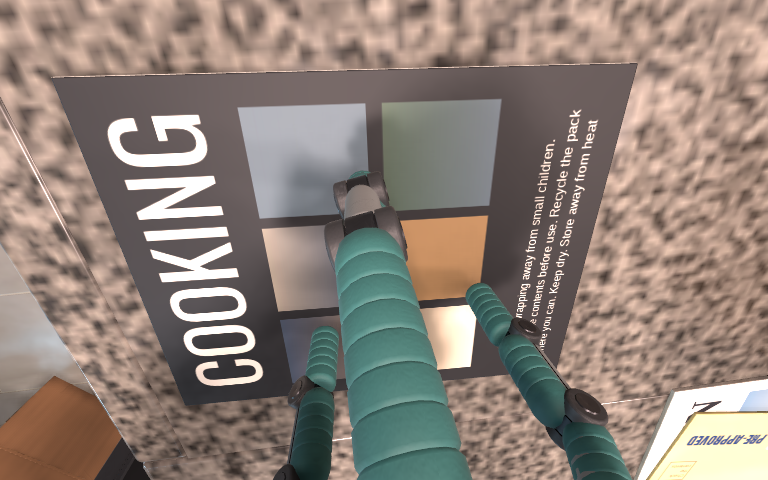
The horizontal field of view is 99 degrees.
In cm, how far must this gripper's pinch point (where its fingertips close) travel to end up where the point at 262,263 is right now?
7.6

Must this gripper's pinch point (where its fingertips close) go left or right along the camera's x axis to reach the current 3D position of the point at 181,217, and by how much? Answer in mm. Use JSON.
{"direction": "left", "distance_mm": 110}

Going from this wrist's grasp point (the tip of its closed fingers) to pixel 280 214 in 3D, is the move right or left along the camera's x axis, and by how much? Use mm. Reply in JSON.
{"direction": "left", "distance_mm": 60}

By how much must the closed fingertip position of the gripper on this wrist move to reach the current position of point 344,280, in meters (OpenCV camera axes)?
(-0.012, -0.016, -0.109)

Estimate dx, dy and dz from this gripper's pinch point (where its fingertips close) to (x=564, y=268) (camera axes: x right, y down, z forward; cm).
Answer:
(11.0, -0.6, 3.4)

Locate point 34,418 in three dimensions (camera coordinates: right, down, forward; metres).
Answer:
(-1.280, 0.654, 1.201)

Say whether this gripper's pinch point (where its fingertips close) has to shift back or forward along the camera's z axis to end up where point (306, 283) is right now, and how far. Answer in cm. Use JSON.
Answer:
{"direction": "forward", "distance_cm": 2.1}

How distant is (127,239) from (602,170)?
0.26 metres

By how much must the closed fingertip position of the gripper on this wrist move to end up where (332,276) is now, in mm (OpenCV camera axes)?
(-35, -3, 21)

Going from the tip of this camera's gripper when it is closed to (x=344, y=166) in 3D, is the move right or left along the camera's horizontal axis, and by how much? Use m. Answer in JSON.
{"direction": "left", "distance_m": 0.025}

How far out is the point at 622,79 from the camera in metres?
0.16

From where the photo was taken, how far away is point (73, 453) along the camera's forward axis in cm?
122.4

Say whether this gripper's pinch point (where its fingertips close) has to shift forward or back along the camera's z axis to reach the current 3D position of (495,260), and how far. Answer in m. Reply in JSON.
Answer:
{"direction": "forward", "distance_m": 0.027}

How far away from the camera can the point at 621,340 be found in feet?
0.82

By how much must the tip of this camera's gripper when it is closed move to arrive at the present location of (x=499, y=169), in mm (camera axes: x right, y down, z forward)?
(58, -62, 3)

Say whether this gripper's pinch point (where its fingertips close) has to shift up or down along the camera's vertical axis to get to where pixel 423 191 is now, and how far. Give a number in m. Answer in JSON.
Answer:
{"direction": "up", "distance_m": 0.051}

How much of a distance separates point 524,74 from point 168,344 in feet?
0.83

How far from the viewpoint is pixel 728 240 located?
22.0 centimetres

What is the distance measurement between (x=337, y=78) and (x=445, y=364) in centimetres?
19.4

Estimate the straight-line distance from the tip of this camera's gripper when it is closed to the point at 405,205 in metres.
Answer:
0.04
